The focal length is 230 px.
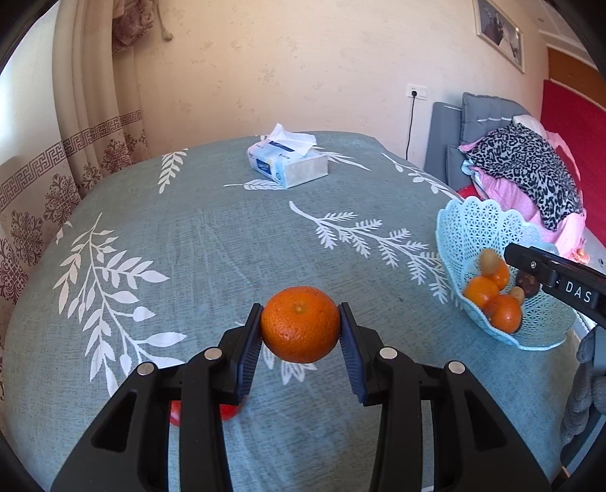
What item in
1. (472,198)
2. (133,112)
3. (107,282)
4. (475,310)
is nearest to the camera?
(475,310)

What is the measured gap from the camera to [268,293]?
0.22m

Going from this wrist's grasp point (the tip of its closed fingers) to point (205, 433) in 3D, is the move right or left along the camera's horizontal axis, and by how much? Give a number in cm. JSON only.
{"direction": "left", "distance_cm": 2.4}

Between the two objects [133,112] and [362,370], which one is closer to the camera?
[362,370]

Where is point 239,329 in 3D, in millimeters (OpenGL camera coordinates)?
(-27, -35, -95)

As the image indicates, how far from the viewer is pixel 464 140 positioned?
3.751 feet

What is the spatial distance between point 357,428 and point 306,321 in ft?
0.33

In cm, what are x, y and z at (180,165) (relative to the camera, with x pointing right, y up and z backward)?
(-25.5, 18.1, -42.6)

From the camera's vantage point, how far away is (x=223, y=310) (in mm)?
200

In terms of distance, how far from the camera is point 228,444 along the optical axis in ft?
0.36

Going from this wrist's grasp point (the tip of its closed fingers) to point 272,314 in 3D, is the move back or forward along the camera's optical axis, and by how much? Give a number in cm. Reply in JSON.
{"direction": "back", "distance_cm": 2.8}

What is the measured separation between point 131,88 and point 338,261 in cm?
112.5

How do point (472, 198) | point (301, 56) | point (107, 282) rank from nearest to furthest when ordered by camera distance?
point (107, 282)
point (472, 198)
point (301, 56)

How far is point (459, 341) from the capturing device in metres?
0.17

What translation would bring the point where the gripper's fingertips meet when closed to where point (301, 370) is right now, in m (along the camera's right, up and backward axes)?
(0.001, -0.057, -0.030)

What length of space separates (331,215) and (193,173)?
29.2cm

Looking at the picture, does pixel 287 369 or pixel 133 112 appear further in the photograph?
pixel 133 112

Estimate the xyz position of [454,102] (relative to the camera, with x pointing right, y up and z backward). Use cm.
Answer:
(110.8, 106.2, -115.2)

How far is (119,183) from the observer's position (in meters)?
0.39

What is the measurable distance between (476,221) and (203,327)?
34.2 centimetres

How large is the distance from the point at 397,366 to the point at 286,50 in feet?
4.01

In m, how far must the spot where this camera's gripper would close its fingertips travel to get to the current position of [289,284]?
0.09

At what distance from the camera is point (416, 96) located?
3.569 feet

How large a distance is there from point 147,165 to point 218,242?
0.36m

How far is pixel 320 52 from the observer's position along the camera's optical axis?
0.83m

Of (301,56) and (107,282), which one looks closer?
(107,282)

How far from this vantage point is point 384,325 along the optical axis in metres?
0.19
